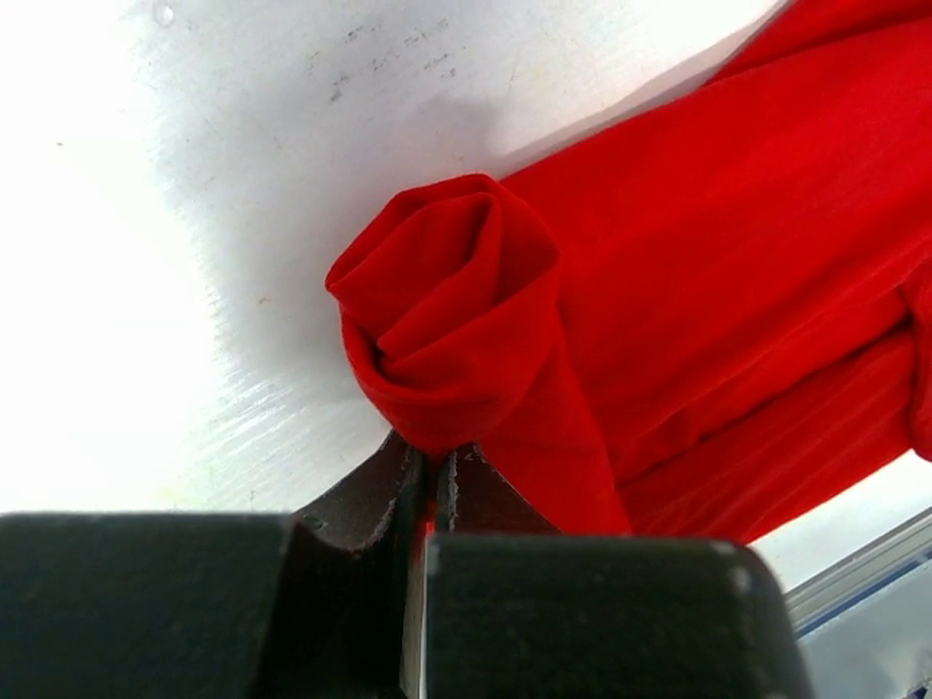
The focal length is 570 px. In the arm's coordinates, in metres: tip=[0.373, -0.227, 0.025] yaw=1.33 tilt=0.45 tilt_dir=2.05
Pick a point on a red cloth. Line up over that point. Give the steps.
Red cloth: at (672, 324)
Spot straight below the gripper: (429, 396)
Offset right in the image ≈ 0.075 m
Offset up in the image ≈ 0.010 m
Image right, in the arm's axes = (cos(yaw), sin(yaw)) = (cos(1.33), sin(1.33)) = (0.238, 0.971)
Image up, in the arm's axes = (-sin(yaw), cos(yaw)) = (-0.971, 0.238)
Move = offset right * image right + offset up * image up = 0.075 * (0.238, 0.971) + 0.010 * (-0.971, 0.238) = (0.008, 0.075) m
Goal = tip + move = (0.373, -0.227) + (0.008, 0.075) = (0.381, -0.152) m
Length of the move = sqrt(0.008^2 + 0.075^2) = 0.075 m
Lined up before the move (within 0.02 m)? 0.075 >= 0.02, so no
